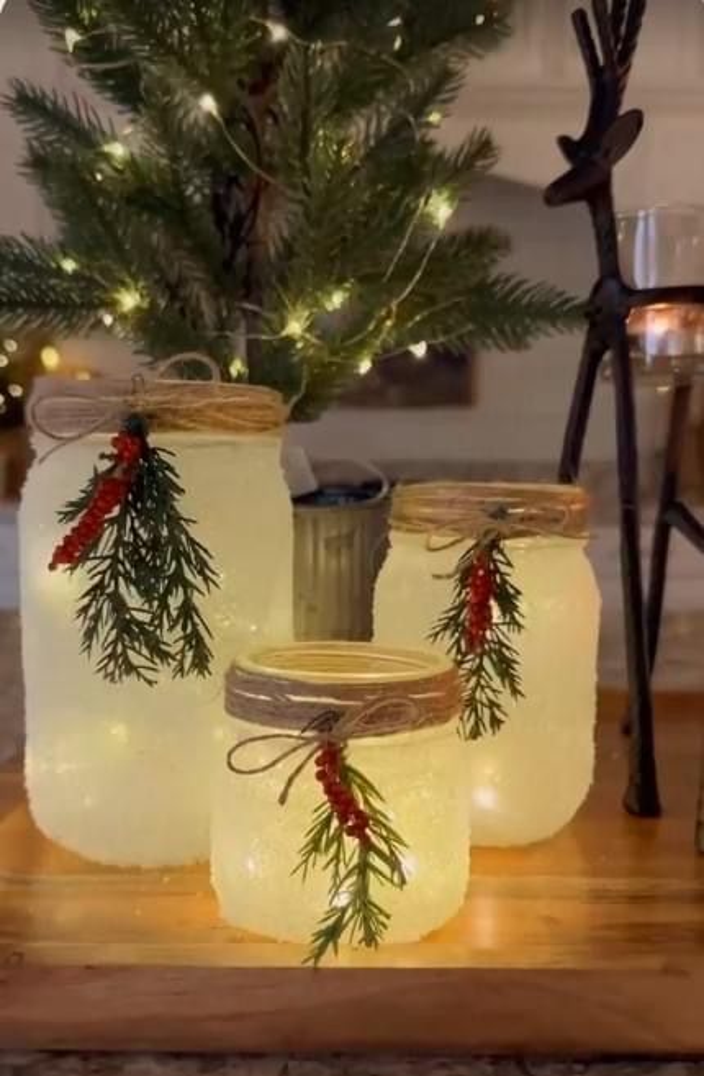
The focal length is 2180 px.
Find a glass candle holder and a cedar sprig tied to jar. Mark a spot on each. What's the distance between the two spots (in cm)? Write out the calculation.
Glass candle holder: pixel (131, 726), depth ≈ 80.3 cm
Cedar sprig tied to jar: pixel (146, 513), depth ≈ 75.2 cm
Difference in the image plane ≈ 7.8 cm
Depth difference = 80.3 - 75.2 = 5.1 cm
Total distance = √(difference in the image plane² + depth difference²) = √(7.8² + 5.1²) = 9.3 cm
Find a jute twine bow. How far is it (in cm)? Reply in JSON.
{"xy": [156, 405], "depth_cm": 78.0}
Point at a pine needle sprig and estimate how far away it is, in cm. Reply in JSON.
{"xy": [141, 575], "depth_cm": 75.2}
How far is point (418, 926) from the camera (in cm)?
72.8
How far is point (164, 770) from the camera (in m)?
0.804
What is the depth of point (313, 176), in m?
1.006
